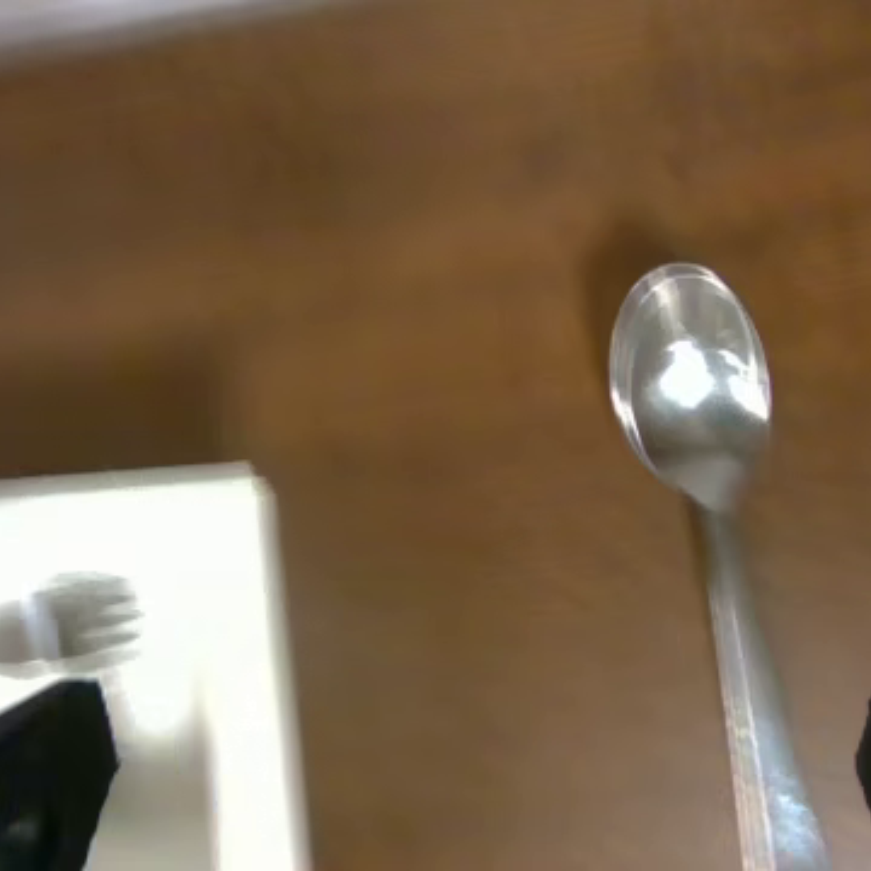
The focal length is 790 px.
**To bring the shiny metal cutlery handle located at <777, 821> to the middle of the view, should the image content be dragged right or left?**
left

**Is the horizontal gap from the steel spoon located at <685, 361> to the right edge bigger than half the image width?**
no

